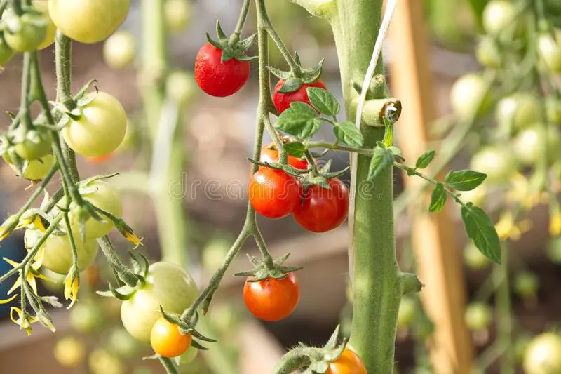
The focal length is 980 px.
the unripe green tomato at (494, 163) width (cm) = 2.9
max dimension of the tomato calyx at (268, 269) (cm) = 2.9
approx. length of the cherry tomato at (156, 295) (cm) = 3.5
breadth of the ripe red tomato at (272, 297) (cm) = 2.4
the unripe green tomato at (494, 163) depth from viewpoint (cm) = 72.4
